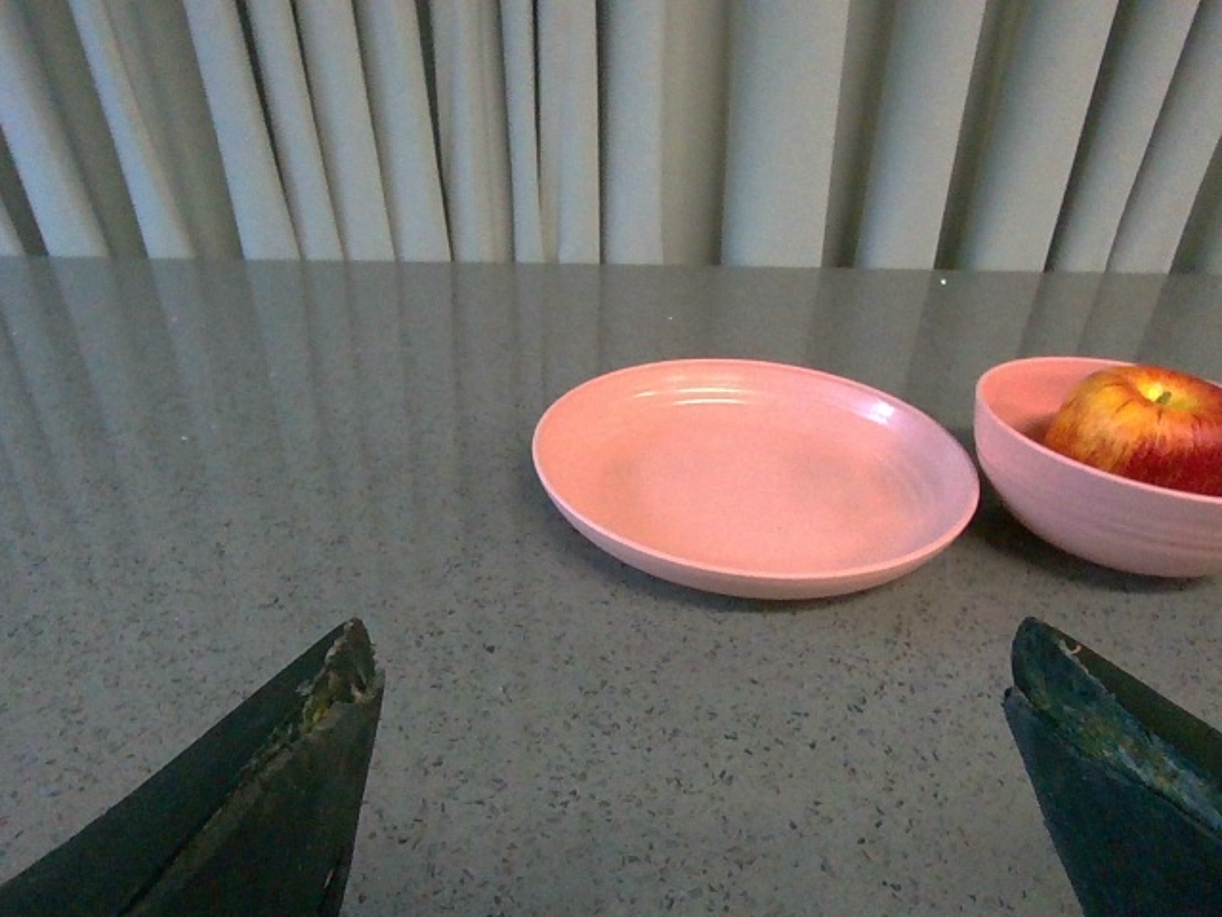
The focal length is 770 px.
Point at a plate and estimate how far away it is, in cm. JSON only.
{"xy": [755, 480], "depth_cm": 36.2}
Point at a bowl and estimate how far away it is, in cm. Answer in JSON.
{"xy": [1098, 512], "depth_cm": 27.4}
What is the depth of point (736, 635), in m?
0.273
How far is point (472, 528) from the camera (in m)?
0.332
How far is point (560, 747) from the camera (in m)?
0.229
